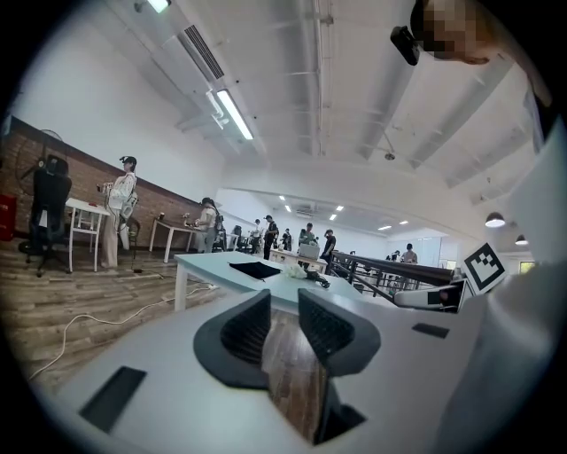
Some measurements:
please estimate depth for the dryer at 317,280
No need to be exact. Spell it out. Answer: ninety-one centimetres
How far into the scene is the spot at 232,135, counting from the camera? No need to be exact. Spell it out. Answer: two hundred sixty-six centimetres
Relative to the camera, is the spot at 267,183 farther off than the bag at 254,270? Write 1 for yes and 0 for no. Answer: 1
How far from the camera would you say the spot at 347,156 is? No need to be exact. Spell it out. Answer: three hundred twelve centimetres
